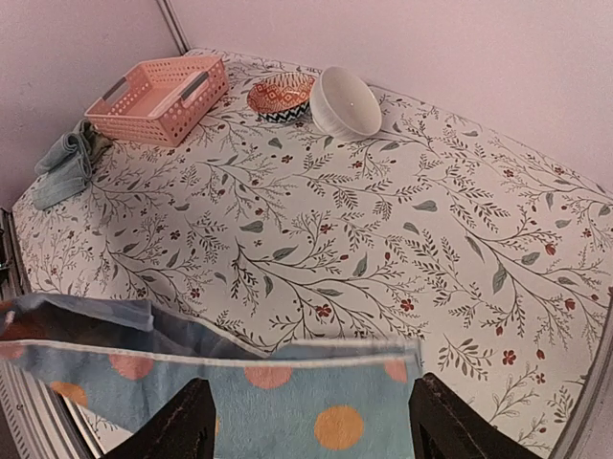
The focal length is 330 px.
farther one between point <321, 418> and point <406, 229> = point <406, 229>
point <577, 132> camera distance (inches) = 13.3
true distance point <321, 418> to point <406, 229> (inches) = 9.3
point <508, 402> camera range (inches) = 9.9
Euclidean point <61, 262>–point <508, 402> (inches) = 26.9
less depth (point <313, 222> vs point <267, 369>) = point <267, 369>
point <61, 262> depth estimate (inches) = 18.4
